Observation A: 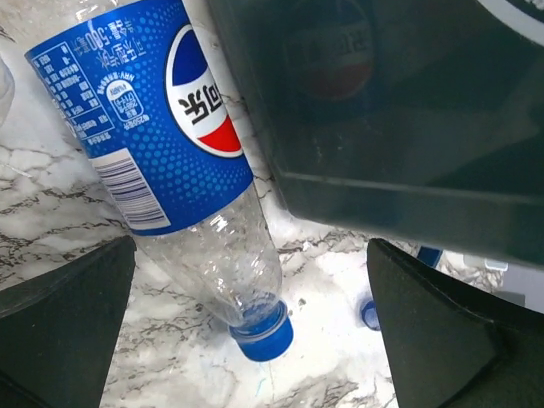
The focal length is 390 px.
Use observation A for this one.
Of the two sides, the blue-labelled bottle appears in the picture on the left.
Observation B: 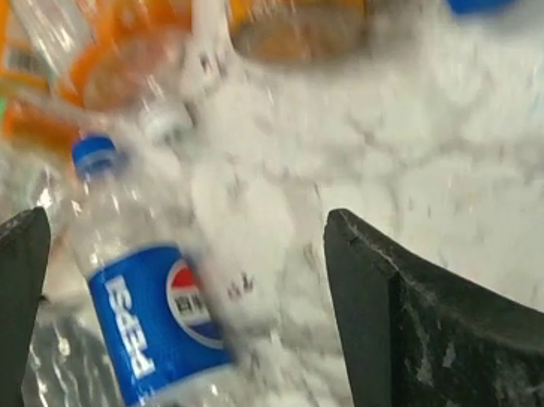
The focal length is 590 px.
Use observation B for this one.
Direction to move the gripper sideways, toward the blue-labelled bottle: left.
